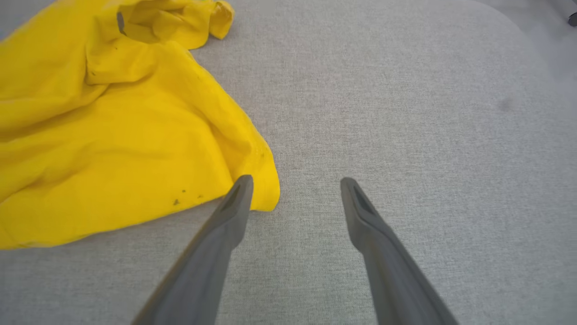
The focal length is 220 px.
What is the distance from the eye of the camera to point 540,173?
0.645ft

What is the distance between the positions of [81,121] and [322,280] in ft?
0.71

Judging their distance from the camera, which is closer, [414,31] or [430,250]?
[430,250]

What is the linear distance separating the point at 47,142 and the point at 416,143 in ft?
0.96

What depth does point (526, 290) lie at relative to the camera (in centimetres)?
16.1

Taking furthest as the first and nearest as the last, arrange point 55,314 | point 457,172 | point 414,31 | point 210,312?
point 414,31, point 457,172, point 55,314, point 210,312

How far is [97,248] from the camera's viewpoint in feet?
0.49

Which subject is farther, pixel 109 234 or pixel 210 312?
pixel 109 234

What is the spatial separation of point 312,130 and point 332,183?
0.05m

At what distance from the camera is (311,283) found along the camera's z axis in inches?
5.93

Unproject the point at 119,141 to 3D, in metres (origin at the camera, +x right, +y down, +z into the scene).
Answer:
(-0.119, -0.014, 0.153)

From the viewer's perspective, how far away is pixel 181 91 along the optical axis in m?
0.17

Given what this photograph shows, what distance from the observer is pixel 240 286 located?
147 mm

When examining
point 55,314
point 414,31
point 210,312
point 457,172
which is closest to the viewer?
point 210,312

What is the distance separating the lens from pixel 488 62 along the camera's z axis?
243 millimetres

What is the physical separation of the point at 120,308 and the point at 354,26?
0.32 m

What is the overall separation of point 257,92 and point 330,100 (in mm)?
67

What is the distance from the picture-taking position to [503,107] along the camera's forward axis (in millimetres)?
220

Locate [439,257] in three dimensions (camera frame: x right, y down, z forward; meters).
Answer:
(0.112, 0.072, 0.162)

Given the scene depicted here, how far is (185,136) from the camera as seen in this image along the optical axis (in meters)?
0.16

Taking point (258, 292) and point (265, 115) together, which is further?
point (265, 115)

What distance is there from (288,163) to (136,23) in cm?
18.7

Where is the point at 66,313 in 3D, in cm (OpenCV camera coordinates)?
(-14.8, 10.1, 13.6)
